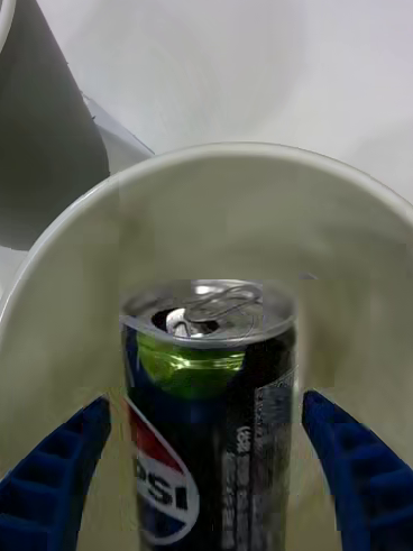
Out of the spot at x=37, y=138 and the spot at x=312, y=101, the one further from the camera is the spot at x=312, y=101.
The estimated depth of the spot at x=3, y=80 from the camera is 23.2 cm.
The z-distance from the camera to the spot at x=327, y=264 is 26.8 cm.
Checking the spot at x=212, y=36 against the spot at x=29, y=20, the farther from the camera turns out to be the spot at x=212, y=36.
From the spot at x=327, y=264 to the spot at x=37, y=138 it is 20.2 cm.
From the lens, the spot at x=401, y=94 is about 42.5 cm away.
